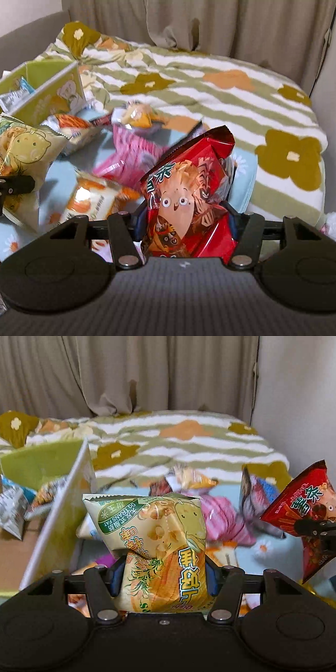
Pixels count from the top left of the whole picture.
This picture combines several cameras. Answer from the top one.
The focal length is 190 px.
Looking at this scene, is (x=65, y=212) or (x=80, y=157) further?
(x=80, y=157)

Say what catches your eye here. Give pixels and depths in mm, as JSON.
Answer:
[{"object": "bed", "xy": [233, 85], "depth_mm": 820}]

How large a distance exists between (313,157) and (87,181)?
2.230ft

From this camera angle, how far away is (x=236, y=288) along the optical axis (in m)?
0.044

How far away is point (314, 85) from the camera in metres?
0.947

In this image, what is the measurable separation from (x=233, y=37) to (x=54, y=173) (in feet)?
4.391

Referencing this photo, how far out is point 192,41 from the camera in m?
1.119

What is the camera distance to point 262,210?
48.5 cm

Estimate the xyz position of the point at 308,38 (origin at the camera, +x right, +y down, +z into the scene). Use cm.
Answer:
(89.6, -84.1, 77.5)

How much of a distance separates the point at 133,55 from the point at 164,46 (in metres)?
0.245

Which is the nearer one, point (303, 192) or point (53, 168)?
point (53, 168)

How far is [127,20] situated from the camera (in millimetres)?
1167

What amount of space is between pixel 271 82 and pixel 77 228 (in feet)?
3.615

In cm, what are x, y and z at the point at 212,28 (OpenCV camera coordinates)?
(27.4, -92.0, 100.4)

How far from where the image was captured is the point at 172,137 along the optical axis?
36.7cm

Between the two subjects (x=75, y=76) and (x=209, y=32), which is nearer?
(x=75, y=76)

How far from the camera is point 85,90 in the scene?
0.816 m

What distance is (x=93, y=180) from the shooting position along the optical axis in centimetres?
24.2
